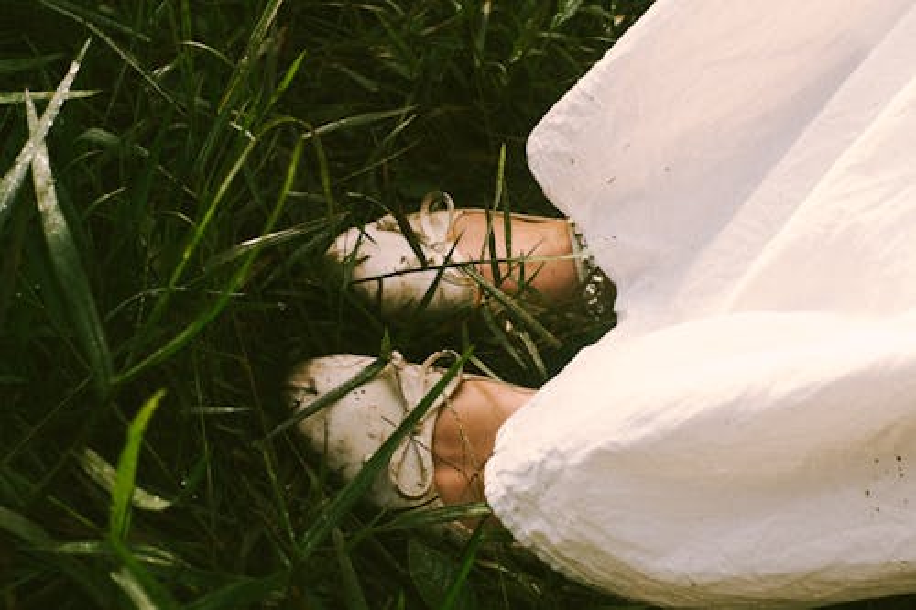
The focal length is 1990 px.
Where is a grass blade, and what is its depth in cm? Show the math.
Pixel: (70, 262)
Edge pixels: (26, 98), (103, 394)
Apparent span = sqrt((103 - 26)^2 + (394 - 98)^2) = 306 px
Actual span: about 16.1 cm
Depth = focal length * actual span / apparent span = 1990 * 16.1 / 306 = 104.7 cm
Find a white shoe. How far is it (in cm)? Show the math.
Pixel: (374, 422)
Edge pixels: (310, 359), (440, 502)
Apparent span = sqrt((440 - 310)^2 + (502 - 359)^2) = 193 px
Actual span: about 12.4 cm
Depth = focal length * actual span / apparent span = 1990 * 12.4 / 193 = 127.9 cm
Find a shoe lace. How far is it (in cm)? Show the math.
Pixel: (420, 436)
Edge pixels: (409, 497), (431, 354)
Apparent span = sqrt((431 - 409)^2 + (497 - 354)^2) = 145 px
Actual span: about 9.2 cm
Depth = focal length * actual span / apparent span = 1990 * 9.2 / 145 = 126.3 cm
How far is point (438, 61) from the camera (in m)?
1.433
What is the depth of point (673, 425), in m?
0.999
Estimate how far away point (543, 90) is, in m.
1.492
